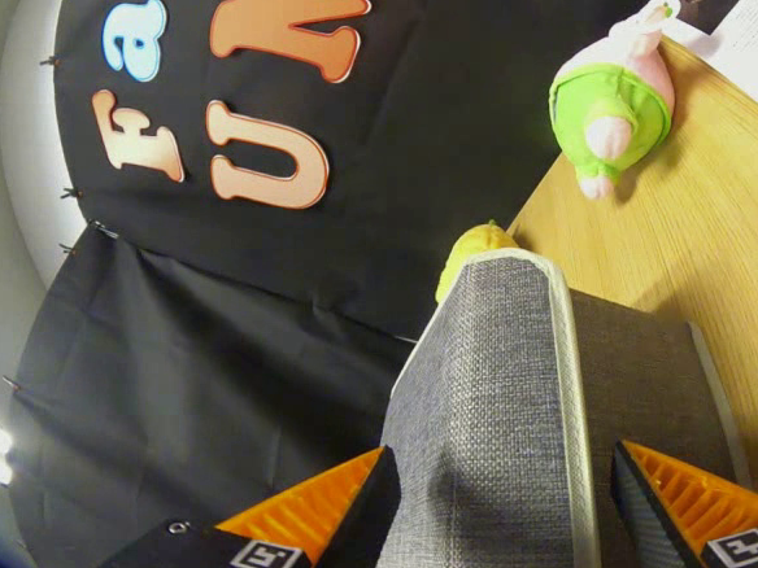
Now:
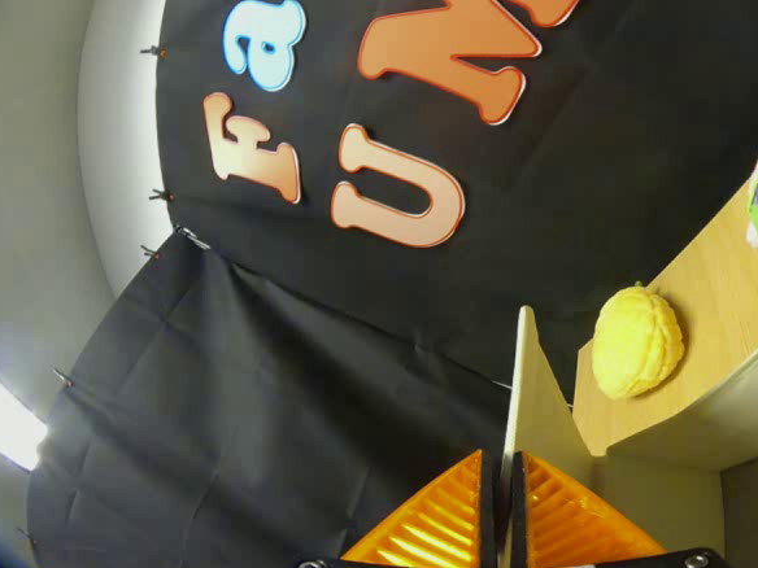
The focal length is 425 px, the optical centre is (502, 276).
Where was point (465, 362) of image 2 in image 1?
[363, 319]
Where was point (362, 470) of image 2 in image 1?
[274, 435]
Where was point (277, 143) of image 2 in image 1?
[156, 128]
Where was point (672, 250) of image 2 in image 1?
[530, 186]
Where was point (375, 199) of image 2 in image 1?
[248, 167]
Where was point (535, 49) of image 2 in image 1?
[365, 7]
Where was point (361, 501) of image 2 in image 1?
[278, 467]
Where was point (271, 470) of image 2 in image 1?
[197, 443]
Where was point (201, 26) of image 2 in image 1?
[85, 33]
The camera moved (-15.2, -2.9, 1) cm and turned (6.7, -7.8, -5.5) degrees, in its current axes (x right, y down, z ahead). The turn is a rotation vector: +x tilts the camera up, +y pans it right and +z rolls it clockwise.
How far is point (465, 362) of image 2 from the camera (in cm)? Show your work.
In image 1: (363, 319)
Lens distortion: too large to triangulate
Depth by eye ≈ 117.1 cm
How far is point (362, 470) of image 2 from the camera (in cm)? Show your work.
In image 1: (274, 435)
Lens distortion: too large to triangulate
Depth by eye ≈ 88.5 cm
